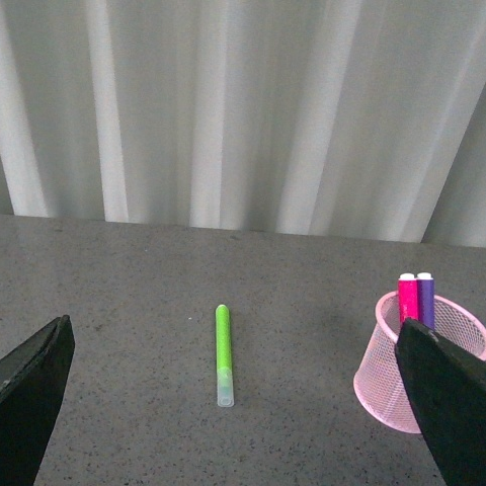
1. Camera view: the pink pen near [408, 288] left or right of the gripper?
right
2. How deep is the pink pen near [408, 288] relative to the fingertips, in the gripper's pointing direction, in cm?
20.2cm
